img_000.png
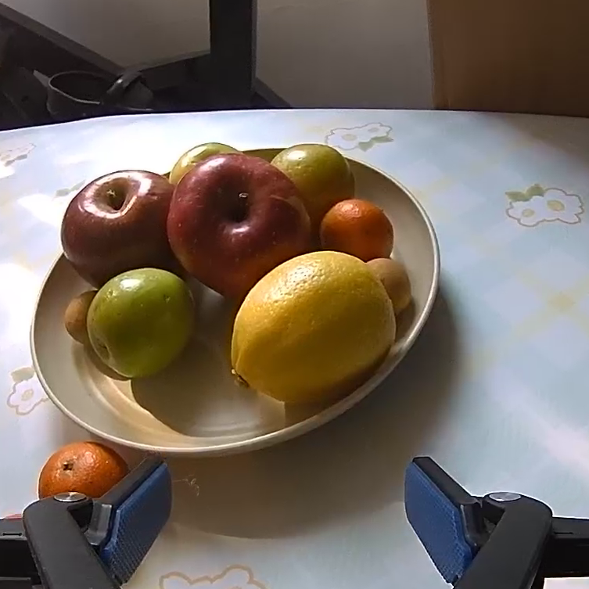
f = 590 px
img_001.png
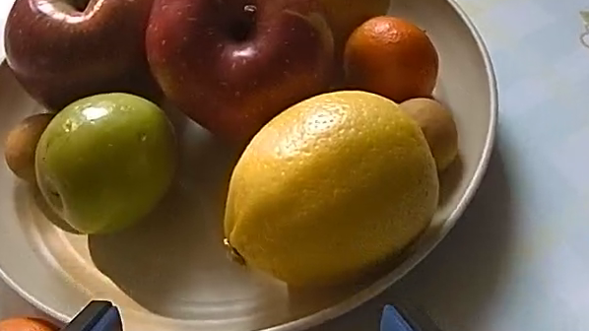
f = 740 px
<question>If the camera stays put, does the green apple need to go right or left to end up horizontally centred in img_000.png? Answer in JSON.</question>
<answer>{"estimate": "right"}</answer>
